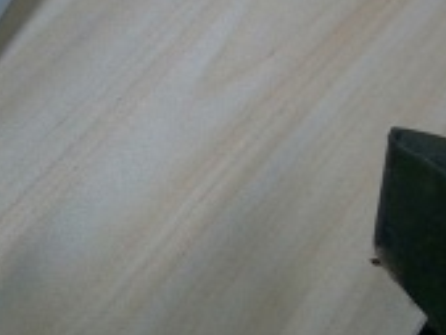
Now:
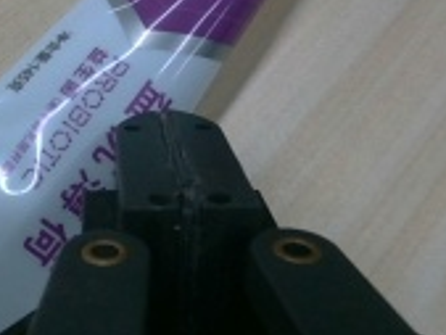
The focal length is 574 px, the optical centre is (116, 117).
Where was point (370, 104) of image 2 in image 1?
out of view
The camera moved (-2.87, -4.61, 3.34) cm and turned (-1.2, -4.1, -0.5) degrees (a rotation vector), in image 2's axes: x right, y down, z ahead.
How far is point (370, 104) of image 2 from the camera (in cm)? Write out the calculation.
In image 1: out of view, so can't triangulate
Depth ≈ 12.3 cm
